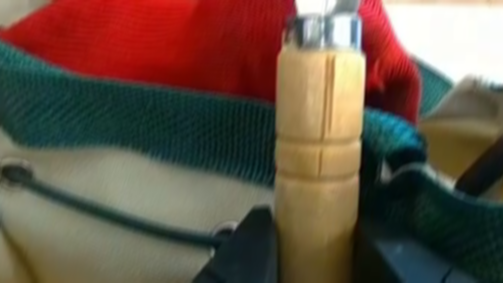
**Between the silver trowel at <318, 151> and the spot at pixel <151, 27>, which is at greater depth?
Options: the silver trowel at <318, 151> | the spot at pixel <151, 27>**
the spot at pixel <151, 27>

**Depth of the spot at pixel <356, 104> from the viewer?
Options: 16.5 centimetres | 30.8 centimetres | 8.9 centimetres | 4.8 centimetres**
8.9 centimetres

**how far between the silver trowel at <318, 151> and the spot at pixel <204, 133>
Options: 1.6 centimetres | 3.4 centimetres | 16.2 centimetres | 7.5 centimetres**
3.4 centimetres

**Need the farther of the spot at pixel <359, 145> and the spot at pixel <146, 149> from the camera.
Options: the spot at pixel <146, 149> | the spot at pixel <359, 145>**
the spot at pixel <146, 149>

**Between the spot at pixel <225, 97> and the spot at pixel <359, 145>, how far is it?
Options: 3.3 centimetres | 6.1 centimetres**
3.3 centimetres

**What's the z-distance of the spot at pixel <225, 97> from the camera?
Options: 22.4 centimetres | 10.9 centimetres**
10.9 centimetres

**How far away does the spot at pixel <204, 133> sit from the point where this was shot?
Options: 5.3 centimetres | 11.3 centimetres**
11.3 centimetres

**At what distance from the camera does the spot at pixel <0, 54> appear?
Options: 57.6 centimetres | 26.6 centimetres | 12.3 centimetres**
12.3 centimetres

